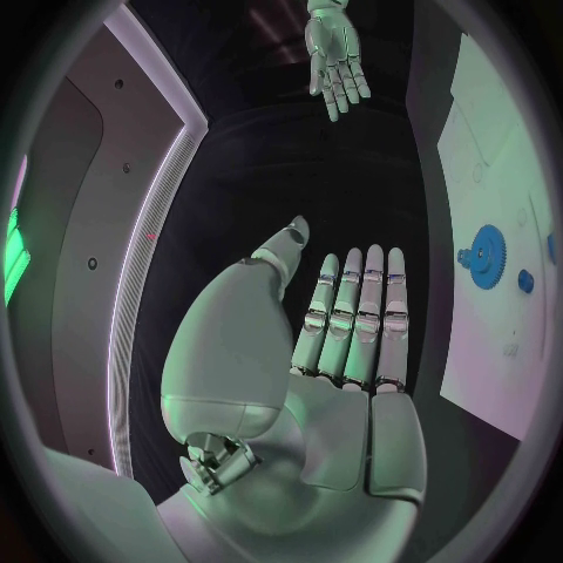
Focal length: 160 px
Now find how far the surface at (360,133) is from the surface at (163,355).
(A) 1.496 m (B) 0.229 m (C) 0.801 m (D) 0.428 m
A
Now find how far the surface at (339,212) is from the surface at (307,156).
(A) 0.085 m (B) 0.166 m (C) 0.324 m
C
Now find how far the surface at (203,184) is from the surface at (325,180).
(A) 0.792 m (B) 2.349 m (C) 1.364 m (D) 0.460 m
A
Which is at less depth: the surface at (163,355) or the surface at (203,184)?
(A) the surface at (203,184) (B) the surface at (163,355)
B
Find the distance between the surface at (360,133) and the camera.
(A) 1.705 m (B) 1.063 m (C) 2.734 m (D) 0.663 m
D
Can you tell if the surface at (307,156) is more than 0.34 m away from the camera?
(A) No (B) Yes
B
What is the distance between the camera and the surface at (325,180)?
(A) 1.483 m (B) 3.218 m (C) 0.683 m (D) 0.315 m
C
